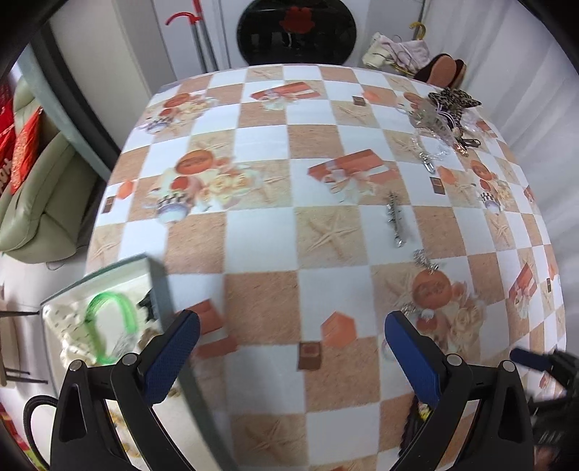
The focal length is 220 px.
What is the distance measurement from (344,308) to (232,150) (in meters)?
0.214

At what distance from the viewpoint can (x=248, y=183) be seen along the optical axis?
0.227 m

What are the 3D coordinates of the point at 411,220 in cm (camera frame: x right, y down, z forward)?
(12.8, -2.9, 21.5)

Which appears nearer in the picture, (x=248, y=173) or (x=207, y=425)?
(x=207, y=425)

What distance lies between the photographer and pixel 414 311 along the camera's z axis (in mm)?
181

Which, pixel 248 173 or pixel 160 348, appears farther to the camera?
pixel 248 173

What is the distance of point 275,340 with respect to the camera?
0.571ft

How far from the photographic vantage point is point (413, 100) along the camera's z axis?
0.298 metres

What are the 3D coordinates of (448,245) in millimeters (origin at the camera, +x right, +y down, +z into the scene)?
(175, -2, 205)

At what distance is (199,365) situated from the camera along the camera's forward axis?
16.4cm

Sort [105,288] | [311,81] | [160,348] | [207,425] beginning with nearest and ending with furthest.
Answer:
[160,348] → [207,425] → [105,288] → [311,81]

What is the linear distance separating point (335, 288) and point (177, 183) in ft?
0.679

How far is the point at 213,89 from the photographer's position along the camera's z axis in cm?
29.2

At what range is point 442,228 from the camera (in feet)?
0.696

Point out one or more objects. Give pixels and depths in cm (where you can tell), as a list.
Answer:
- tray (159,286): 16.6 cm
- silver hair clip (395,219): 21.2 cm
- leopard bow (449,108): 27.1 cm
- white scrunchie (68,326)
- black clip (148,308): 17.0 cm
- green bangle (108,326)

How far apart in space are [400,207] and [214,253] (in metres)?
0.197

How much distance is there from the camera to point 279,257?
19.9 centimetres

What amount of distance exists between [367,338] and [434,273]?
0.097 meters
